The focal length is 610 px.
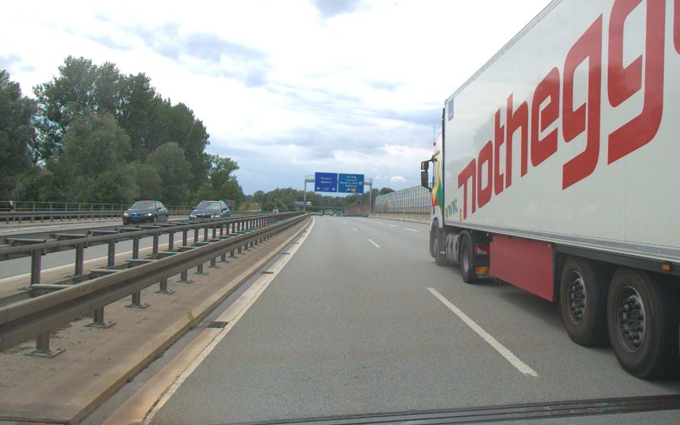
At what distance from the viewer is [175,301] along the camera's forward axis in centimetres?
921

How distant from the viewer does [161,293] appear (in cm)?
957

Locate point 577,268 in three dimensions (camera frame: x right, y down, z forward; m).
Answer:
(2.75, 0.62, 7.01)

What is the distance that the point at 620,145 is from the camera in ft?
18.9

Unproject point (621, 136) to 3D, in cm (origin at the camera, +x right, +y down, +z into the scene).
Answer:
(267, -68, 572)

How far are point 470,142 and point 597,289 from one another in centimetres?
607

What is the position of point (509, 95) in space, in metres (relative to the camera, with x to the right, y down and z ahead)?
(2.62, -1.73, 9.37)

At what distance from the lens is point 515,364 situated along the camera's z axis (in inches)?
238

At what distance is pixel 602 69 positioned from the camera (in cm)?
615

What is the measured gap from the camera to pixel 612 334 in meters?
6.12

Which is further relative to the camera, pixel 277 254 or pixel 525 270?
pixel 277 254

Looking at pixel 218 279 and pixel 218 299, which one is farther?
pixel 218 279

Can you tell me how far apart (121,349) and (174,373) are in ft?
2.70

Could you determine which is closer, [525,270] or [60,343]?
[60,343]

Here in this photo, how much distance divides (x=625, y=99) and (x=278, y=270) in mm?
10776

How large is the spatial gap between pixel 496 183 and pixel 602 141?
161 inches

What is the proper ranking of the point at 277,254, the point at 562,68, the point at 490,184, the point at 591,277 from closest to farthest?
the point at 591,277
the point at 562,68
the point at 490,184
the point at 277,254

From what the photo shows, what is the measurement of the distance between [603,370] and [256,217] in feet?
85.9

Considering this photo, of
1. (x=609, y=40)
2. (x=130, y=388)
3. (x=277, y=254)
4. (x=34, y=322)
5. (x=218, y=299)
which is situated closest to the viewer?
(x=34, y=322)

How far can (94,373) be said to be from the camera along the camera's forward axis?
17.5ft

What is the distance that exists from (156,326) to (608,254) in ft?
16.9

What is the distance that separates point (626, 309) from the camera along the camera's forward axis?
5974mm

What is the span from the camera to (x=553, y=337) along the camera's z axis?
740 centimetres
